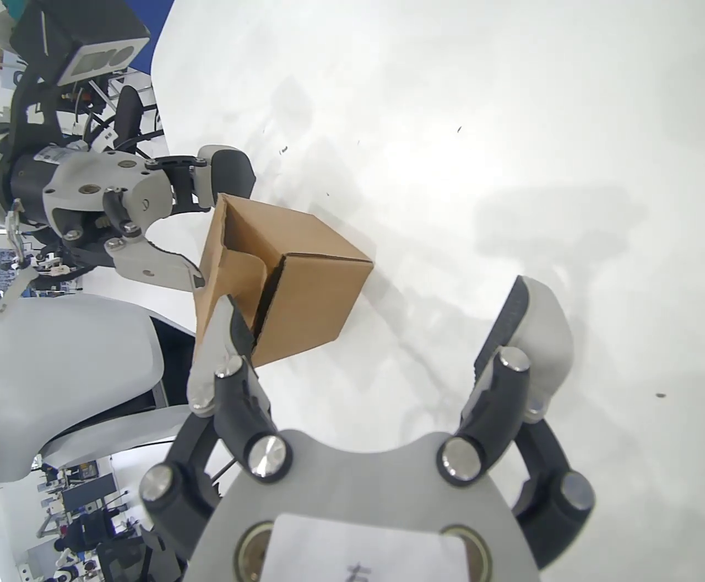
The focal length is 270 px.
Operator: Tell me if the spot at (424, 388) is nearer to the camera than 3.7 inches.
[1] No
[2] Yes
Robot: [1]
Operator: Please tell me the depth of the spot at (461, 241) as seen from the camera.
[1] 6.2 inches
[2] 10.9 inches
Robot: [1]
Operator: What's the distance from my viewpoint to the spot at (353, 318)?
[1] 8.0 inches
[2] 4.8 inches
Robot: [1]
Operator: how far behind the spot at (203, 497), depth-wise, is the spot at (244, 131)?
[1] 8.6 inches
[2] 16.6 inches
Robot: [1]
Operator: whats closer to the camera the spot at (330, 170) or the spot at (412, 448)
[1] the spot at (412, 448)
[2] the spot at (330, 170)
Robot: [1]
